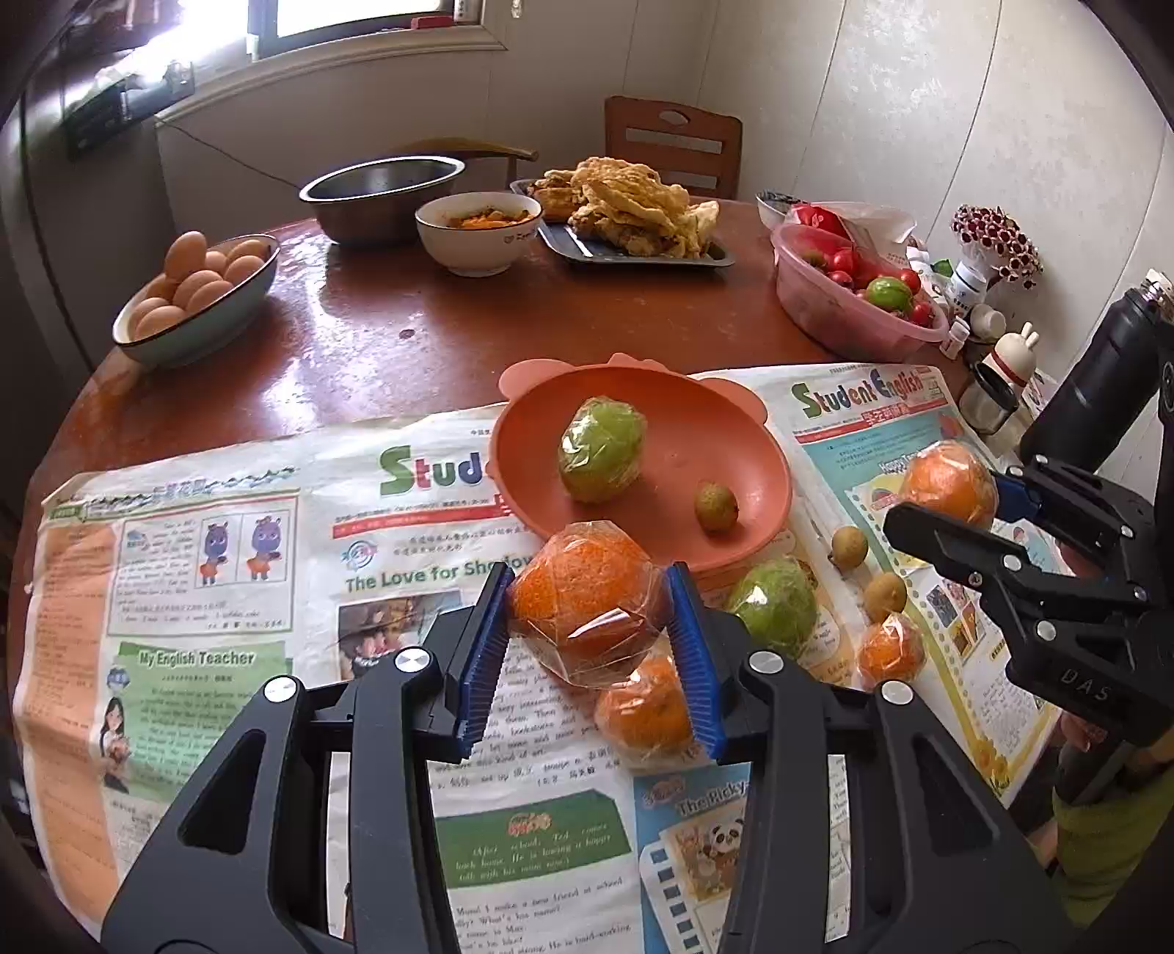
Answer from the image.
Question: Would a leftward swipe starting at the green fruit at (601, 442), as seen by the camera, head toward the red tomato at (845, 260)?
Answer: no

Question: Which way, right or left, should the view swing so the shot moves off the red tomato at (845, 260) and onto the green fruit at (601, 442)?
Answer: left

